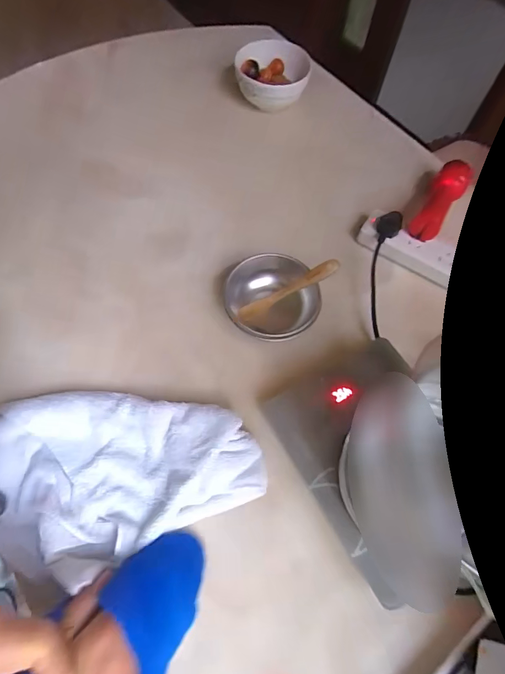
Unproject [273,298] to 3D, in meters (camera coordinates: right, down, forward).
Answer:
(0.028, -0.051, 0.515)

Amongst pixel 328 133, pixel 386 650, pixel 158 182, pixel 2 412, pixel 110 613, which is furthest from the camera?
pixel 328 133

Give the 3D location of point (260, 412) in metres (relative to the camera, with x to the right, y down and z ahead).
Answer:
(0.009, 0.088, 0.454)

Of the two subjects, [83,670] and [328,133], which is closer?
[83,670]

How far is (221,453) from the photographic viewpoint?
16.67 inches

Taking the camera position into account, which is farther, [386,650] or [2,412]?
[2,412]

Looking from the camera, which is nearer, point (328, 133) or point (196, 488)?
point (196, 488)

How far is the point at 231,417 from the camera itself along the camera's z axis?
1.384 ft

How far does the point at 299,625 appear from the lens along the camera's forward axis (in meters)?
0.385

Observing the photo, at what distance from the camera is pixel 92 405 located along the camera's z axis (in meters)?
0.439

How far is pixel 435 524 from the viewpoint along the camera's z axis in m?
0.384

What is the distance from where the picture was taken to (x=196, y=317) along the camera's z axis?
1.662 feet

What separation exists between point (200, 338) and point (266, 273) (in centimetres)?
12.5

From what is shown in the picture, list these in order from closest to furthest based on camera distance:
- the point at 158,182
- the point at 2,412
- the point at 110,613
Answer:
the point at 110,613 < the point at 2,412 < the point at 158,182

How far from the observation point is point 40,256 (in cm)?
57.0

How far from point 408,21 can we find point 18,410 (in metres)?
2.136

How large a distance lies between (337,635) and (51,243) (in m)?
0.604

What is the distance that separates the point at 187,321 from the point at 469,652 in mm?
446

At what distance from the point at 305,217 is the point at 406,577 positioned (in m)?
0.482

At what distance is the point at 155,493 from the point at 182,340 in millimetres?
182

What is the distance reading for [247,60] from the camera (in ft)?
2.210

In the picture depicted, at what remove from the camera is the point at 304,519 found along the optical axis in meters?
0.416

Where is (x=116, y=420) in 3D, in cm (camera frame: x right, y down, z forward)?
(-15.3, 9.3, 43.6)
